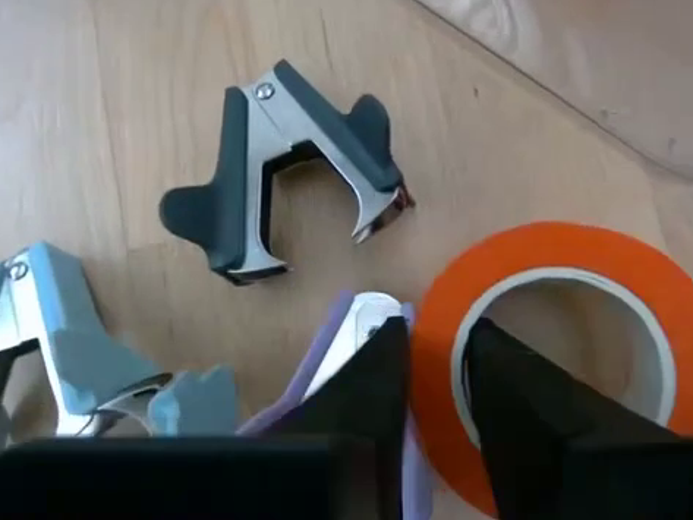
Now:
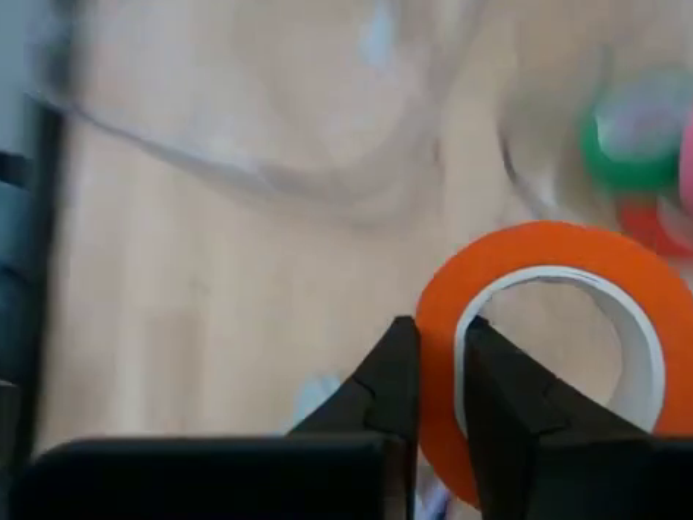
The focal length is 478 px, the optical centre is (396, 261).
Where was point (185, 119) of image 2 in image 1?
out of view
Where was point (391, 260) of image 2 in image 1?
[143, 20]
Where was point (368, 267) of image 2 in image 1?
[101, 42]
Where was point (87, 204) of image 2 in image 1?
out of view
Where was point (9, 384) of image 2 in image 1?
out of view
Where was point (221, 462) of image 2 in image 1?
on the gripper
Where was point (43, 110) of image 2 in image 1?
out of view
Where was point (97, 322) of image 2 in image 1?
out of view
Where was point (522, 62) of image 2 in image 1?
out of view
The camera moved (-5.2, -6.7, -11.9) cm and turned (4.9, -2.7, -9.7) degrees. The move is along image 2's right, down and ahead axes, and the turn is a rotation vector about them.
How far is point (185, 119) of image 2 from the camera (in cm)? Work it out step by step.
In image 1: out of view, so can't triangulate
Depth by eye ~ 29.0 cm
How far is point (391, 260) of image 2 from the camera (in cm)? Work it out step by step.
In image 1: (143, 20)
Lens distortion: small
With the camera's turn undone = (143, 20) rotated by (-4.9, 2.7, 9.7) degrees = (218, 39)
Shift in y = 39 - 260 = -221 px
Pixels from centre = 39 - 261 = -222 px
Depth = (focal length * move down - pixels from centre * move ahead) / shift = (478 * (-6.7) - (-222) * (-11.9)) / (-221) = (-3202.6 - 2641.8) / (-221) = -5844.4 / (-221) = 26.4 cm
